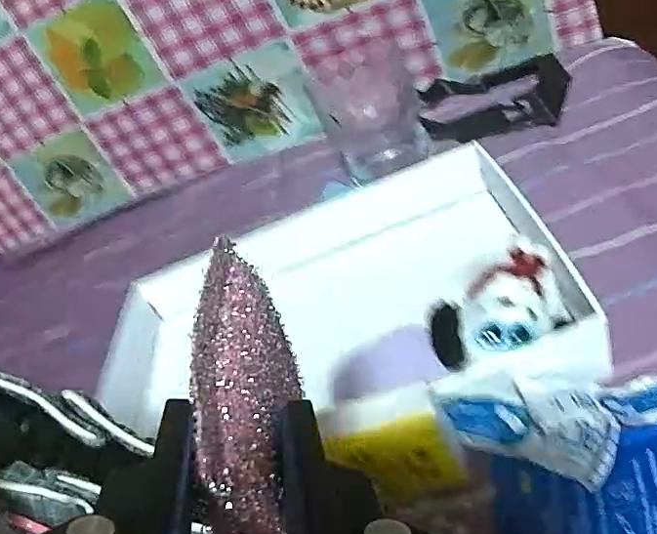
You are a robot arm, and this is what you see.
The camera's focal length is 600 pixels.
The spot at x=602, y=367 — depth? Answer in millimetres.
Around 244mm.
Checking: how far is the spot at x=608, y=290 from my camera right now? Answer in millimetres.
The depth is 290mm.
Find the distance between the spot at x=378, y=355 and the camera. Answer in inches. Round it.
It's 12in away.
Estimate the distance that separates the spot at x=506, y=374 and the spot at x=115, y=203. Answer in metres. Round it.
Straight line: 0.56m.
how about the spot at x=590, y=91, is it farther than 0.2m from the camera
yes
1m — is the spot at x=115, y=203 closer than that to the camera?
yes
